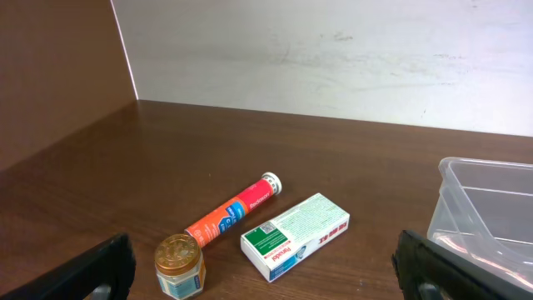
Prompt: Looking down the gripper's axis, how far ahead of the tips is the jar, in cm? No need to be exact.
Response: 9

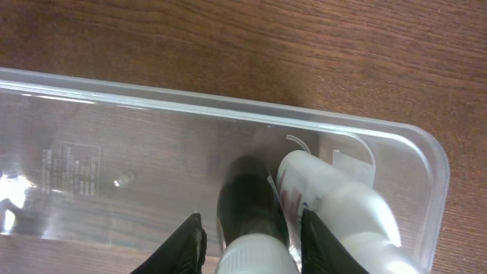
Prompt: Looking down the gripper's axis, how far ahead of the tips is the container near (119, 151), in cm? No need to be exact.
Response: 9

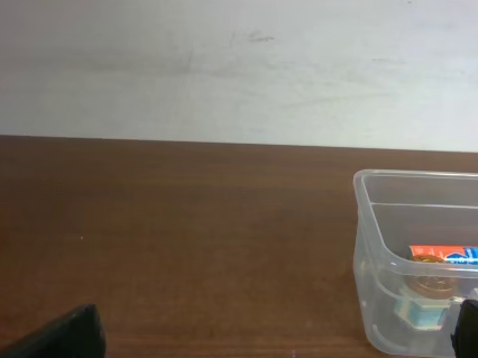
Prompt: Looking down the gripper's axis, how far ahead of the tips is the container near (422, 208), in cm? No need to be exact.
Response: 24

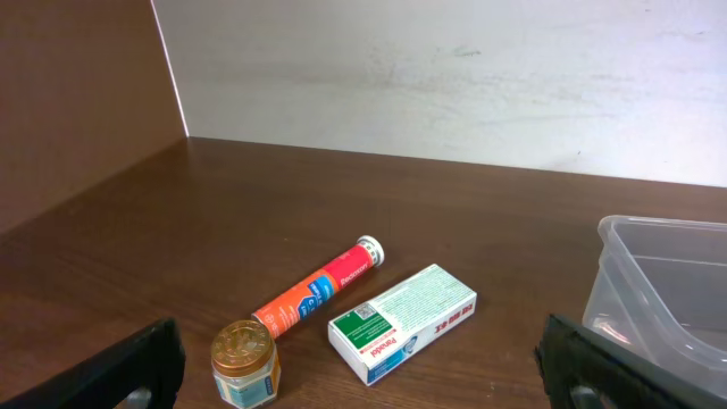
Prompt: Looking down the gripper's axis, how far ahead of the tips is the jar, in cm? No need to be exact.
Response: 9

